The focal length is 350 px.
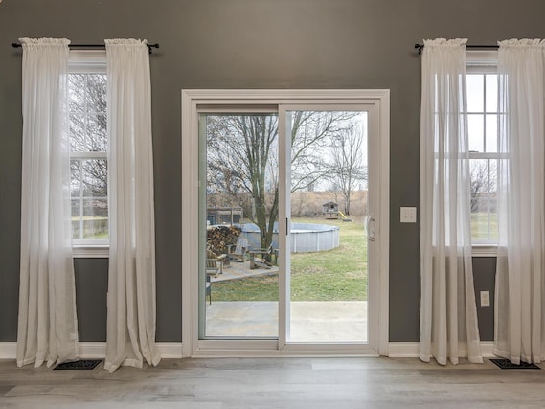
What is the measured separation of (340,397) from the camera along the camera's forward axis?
222cm

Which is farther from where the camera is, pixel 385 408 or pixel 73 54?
pixel 73 54

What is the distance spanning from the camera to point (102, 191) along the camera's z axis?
293 cm

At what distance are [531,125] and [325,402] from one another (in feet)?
8.26

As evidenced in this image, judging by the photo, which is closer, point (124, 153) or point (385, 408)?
point (385, 408)

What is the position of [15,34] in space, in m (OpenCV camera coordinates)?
(-2.03, -1.35, 2.85)

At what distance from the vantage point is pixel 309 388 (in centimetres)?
233

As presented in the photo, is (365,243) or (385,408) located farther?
(365,243)

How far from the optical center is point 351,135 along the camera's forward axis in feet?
9.36

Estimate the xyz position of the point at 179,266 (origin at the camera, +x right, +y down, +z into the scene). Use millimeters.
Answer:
(-745, 500, 2846)

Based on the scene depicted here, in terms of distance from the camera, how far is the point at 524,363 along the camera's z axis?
103 inches

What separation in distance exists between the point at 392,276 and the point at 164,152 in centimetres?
208

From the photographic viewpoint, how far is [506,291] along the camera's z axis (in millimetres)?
2684

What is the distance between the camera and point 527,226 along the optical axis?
8.63 feet

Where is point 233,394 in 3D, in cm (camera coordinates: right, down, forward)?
(-25, 123, 229)

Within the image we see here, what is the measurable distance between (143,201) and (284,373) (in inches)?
65.2

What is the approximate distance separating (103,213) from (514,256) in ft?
10.8

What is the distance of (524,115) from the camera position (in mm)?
2637

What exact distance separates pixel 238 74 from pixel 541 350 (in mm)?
3205

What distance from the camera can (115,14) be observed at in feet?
9.28

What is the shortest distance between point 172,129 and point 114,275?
121cm
